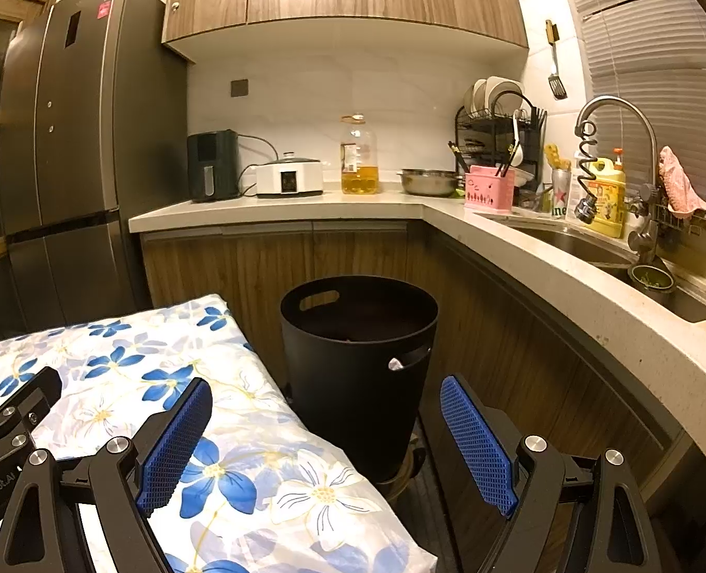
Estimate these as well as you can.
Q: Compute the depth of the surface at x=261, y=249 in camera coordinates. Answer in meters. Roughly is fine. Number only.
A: 0.96
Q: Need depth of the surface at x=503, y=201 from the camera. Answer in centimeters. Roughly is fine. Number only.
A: 83
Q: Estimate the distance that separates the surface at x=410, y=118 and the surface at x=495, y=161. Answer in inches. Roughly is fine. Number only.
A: 19
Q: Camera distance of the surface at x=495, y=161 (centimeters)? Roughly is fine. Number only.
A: 109
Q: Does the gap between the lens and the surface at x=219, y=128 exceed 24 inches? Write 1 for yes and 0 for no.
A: 1
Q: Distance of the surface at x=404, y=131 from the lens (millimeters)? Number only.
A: 1369
